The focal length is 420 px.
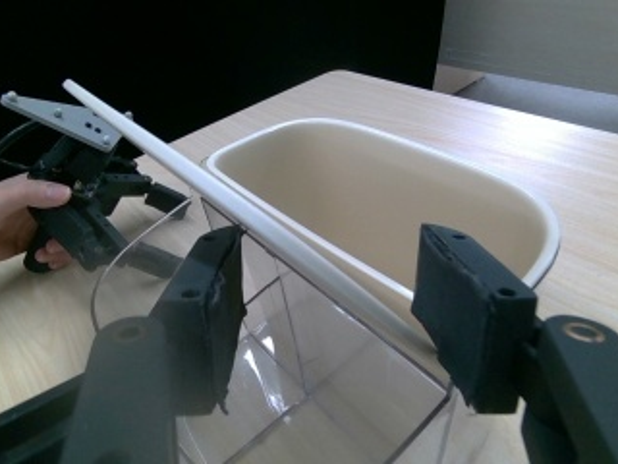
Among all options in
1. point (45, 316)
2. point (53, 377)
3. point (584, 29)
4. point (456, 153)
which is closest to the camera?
point (53, 377)

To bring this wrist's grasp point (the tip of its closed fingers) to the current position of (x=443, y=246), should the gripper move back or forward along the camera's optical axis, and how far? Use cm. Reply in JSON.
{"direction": "back", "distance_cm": 2.2}

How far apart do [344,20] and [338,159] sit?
3.986 feet

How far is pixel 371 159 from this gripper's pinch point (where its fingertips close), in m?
0.122

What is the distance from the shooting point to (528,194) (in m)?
0.160

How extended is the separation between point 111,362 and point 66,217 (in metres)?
0.290

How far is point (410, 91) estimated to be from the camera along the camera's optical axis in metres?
0.601

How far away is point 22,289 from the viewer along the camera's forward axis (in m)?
0.373

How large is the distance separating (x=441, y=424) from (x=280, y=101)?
1.873ft

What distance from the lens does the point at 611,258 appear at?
315 millimetres

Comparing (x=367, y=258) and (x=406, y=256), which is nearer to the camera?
(x=406, y=256)

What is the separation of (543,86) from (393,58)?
62.7 cm

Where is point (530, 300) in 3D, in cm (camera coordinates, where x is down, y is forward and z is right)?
(1.2, 7.2, 3.7)

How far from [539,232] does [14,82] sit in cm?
99.3

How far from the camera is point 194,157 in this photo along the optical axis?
1.735 feet

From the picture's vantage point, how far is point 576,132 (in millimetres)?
457

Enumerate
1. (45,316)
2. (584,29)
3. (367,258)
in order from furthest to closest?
(584,29)
(45,316)
(367,258)

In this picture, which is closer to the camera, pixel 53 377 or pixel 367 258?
pixel 367 258

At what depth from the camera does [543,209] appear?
15.2 centimetres

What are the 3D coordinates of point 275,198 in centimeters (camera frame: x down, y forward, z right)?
(-2.0, 25.0, -2.0)

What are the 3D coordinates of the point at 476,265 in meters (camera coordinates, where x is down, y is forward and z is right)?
(0.007, 0.082, 0.032)

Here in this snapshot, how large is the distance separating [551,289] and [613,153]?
21.0cm

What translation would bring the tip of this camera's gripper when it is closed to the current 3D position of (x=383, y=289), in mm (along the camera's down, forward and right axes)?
(12, 28, 20)

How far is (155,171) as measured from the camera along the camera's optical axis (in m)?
0.514

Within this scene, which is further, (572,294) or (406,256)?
(572,294)

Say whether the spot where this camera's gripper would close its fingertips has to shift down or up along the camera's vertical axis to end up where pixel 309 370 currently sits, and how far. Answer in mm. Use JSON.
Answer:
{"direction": "down", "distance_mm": 76}

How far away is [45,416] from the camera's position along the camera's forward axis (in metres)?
0.062
